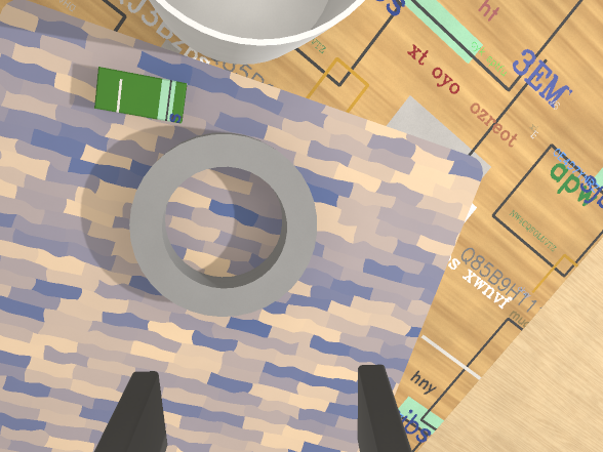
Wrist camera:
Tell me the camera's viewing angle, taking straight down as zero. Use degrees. 15
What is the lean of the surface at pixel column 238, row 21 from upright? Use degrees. 90
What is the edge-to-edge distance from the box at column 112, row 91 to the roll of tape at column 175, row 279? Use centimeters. 1
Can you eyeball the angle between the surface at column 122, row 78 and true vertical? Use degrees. 89
